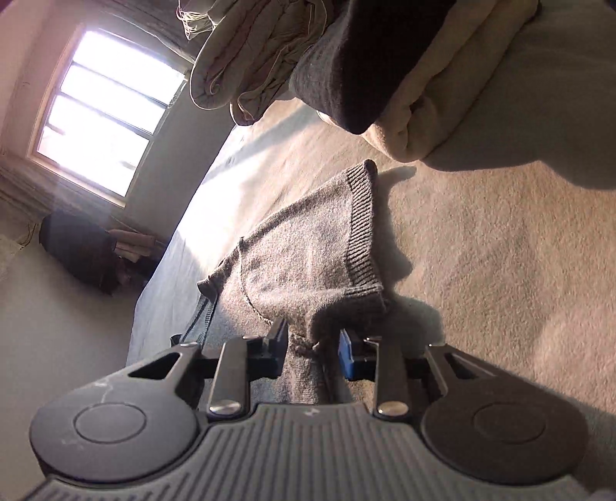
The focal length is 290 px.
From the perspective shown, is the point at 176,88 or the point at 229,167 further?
the point at 176,88

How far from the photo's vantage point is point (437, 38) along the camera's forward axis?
11.0 cm

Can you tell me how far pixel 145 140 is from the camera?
6.769 feet

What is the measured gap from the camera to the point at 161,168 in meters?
2.136

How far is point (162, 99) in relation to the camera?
6.390 ft

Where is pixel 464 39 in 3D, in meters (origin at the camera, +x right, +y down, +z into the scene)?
(0.089, -0.124, 0.111)

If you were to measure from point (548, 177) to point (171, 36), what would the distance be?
2.322 m

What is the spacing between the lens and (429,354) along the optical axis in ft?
0.258

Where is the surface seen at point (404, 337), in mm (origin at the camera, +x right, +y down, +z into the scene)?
(44, 38, 125)

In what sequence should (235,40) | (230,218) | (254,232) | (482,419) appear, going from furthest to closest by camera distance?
(235,40), (230,218), (254,232), (482,419)

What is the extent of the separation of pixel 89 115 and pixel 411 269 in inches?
112.92

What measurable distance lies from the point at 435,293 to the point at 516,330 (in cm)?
4.4

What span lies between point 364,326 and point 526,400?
9.4 centimetres

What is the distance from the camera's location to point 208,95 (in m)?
0.682

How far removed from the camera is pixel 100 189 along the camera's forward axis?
210.6 centimetres

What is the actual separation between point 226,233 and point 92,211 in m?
2.447

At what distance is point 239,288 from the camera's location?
289 millimetres

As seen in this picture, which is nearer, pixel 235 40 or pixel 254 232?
pixel 254 232

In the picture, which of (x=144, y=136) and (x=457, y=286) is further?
(x=144, y=136)

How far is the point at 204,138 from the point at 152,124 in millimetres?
531

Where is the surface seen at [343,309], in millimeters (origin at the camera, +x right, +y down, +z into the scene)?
(16, 26, 136)

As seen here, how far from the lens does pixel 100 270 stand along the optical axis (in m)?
1.978

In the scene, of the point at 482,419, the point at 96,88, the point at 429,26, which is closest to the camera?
the point at 482,419
